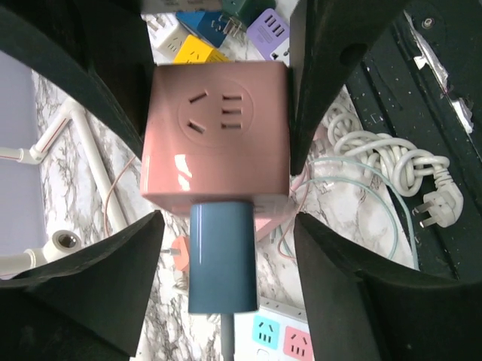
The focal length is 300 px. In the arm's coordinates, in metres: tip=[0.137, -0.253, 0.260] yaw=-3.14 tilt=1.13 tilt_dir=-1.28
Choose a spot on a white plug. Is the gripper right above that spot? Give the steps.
White plug: at (444, 202)
Spot straight below the gripper: (230, 221)
Error right in the picture ≈ 0.104 m
Error up in the picture ≈ 0.021 m
Picture right, in the arm's axes = (cos(yaw), sin(yaw)) = (cos(-3.14), sin(-3.14)) = (-1.000, -0.002)
Picture up, in the arm's axes = (-sin(yaw), cos(yaw)) = (0.002, -1.000)
Move = error right · picture right + error up · picture up = 0.104 · (-1.000, -0.002) + 0.021 · (0.002, -1.000) = (-0.104, -0.021) m
New position = tip + move = (0.137, -0.253) + (-0.104, -0.021) = (0.033, -0.274) m
Distance to move = √((-0.104)² + (-0.021)²) = 0.106 m
Lined up (within 0.02 m)? 0.106 ≥ 0.02, so no
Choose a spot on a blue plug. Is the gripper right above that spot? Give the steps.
Blue plug: at (206, 24)
Spot straight below the gripper: (230, 221)
Error right in the picture ≈ -0.164 m
Error up in the picture ≈ 0.304 m
Picture right, in the arm's axes = (cos(yaw), sin(yaw)) = (cos(-3.14), sin(-3.14)) = (-1.000, -0.002)
Picture up, in the arm's axes = (-sin(yaw), cos(yaw)) = (0.002, -1.000)
Move = error right · picture right + error up · picture up = -0.164 · (-1.000, -0.002) + 0.304 · (0.002, -1.000) = (0.165, -0.304) m
New position = tip + move = (0.137, -0.253) + (0.165, -0.304) = (0.302, -0.557) m
Distance to move = √(0.165² + (-0.304)²) = 0.346 m
Lined up (within 0.02 m)? 0.346 ≥ 0.02, so no
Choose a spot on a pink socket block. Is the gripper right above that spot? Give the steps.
Pink socket block: at (216, 143)
Spot straight below the gripper: (230, 221)
Error right in the picture ≈ 0.018 m, after correcting for the viewing angle (in raw pixels, the point is left of the landing spot)
Error up in the picture ≈ 0.028 m
Picture right, in the arm's axes = (cos(yaw), sin(yaw)) = (cos(-3.14), sin(-3.14)) = (-1.000, -0.002)
Picture up, in the arm's axes = (-sin(yaw), cos(yaw)) = (0.002, -1.000)
Move = error right · picture right + error up · picture up = 0.018 · (-1.000, -0.002) + 0.028 · (0.002, -1.000) = (-0.018, -0.028) m
New position = tip + move = (0.137, -0.253) + (-0.018, -0.028) = (0.119, -0.281) m
Distance to move = √((-0.018)² + (-0.028)²) = 0.033 m
Lined up (within 0.02 m)? 0.033 ≥ 0.02, so no
